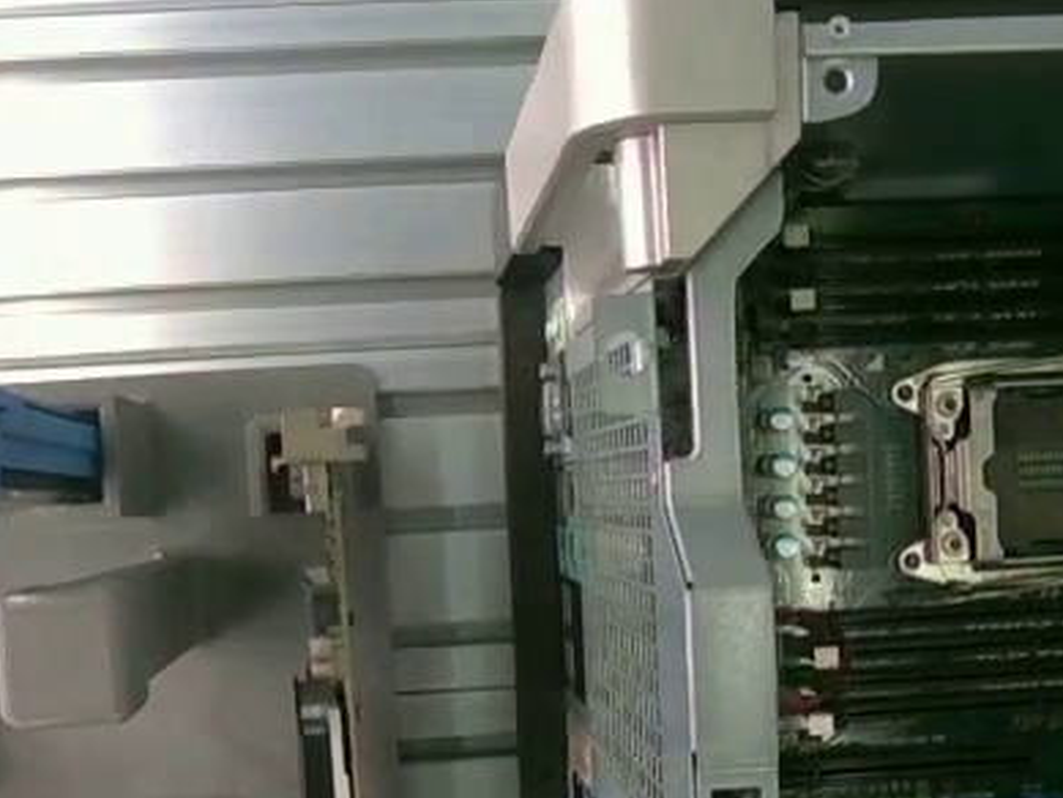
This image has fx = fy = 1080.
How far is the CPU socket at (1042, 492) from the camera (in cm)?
36.2
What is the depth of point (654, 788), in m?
0.24
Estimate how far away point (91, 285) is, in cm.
36.7
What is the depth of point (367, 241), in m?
0.37
